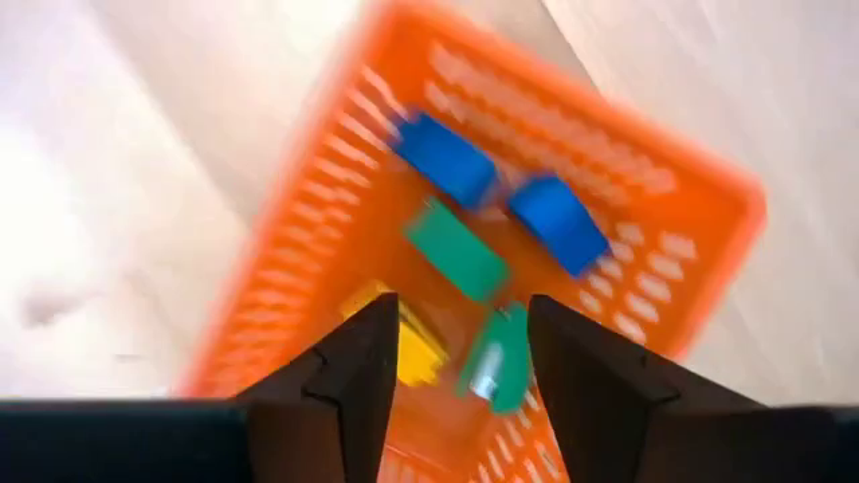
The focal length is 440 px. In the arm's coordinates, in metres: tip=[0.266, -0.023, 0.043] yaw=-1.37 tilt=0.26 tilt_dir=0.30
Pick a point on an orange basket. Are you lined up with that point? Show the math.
Orange basket: pixel (631, 201)
Spot straight below the gripper: (462, 283)
Offset right in the picture: about 0.058 m
Offset up in the picture: about 0.029 m
Picture right, in the arm's axes = (cos(yaw), sin(yaw)) = (cos(-1.37), sin(-1.37)) = (0.199, -0.980)
Picture up, in the arm's axes = (-sin(yaw), cos(yaw)) = (0.980, 0.199)
Move = offset right * picture right + offset up * picture up = 0.058 * (0.199, -0.980) + 0.029 * (0.980, 0.199) = (0.040, -0.051) m
New position = tip + move = (0.266, -0.023) + (0.040, -0.051) = (0.306, -0.074) m
Distance to move = sqrt(0.040^2 + (-0.051)^2) = 0.065 m
Lined up (within 0.02 m)? 0.065 >= 0.02, so no
